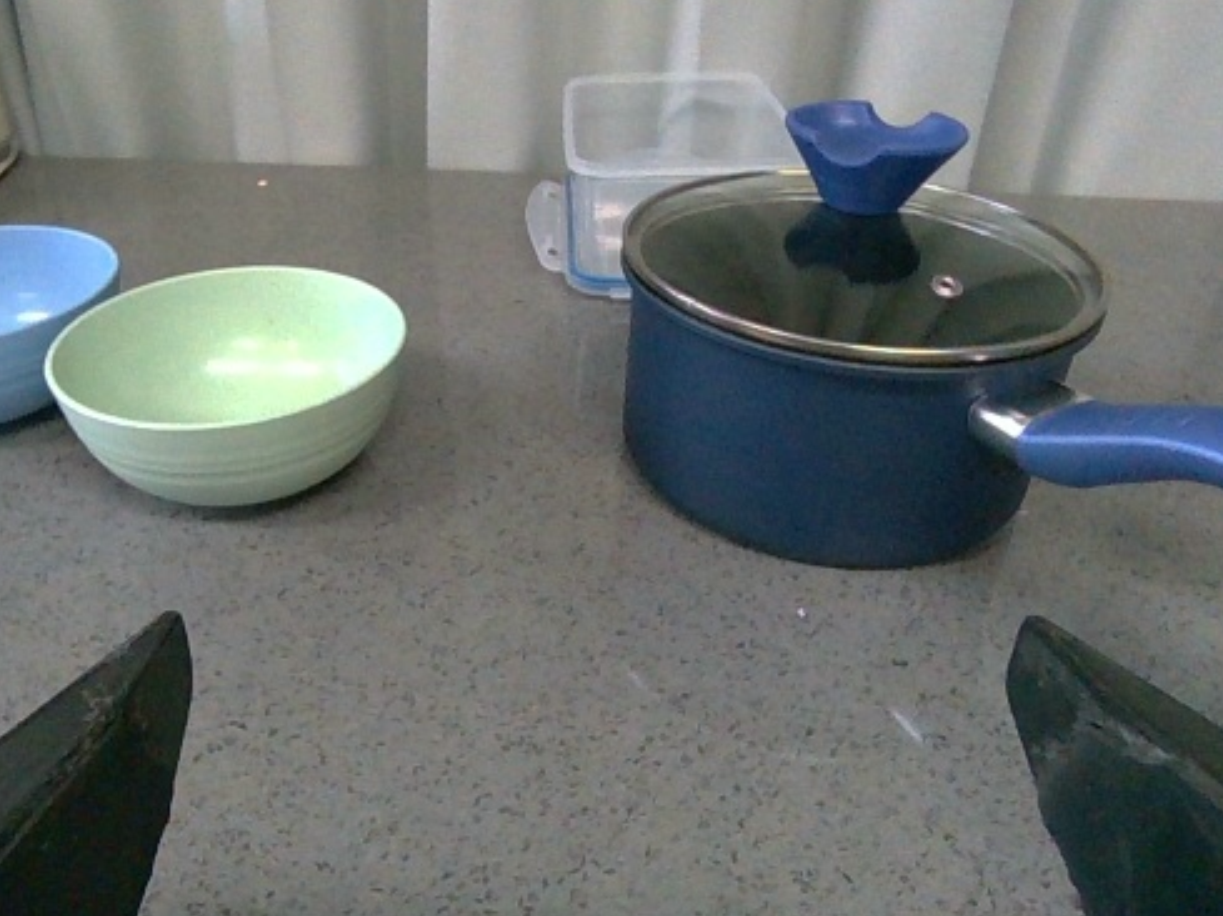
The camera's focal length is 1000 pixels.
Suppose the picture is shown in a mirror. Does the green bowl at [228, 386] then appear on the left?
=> no
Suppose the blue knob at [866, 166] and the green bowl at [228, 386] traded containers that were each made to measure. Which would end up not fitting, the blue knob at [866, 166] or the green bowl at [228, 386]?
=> the green bowl
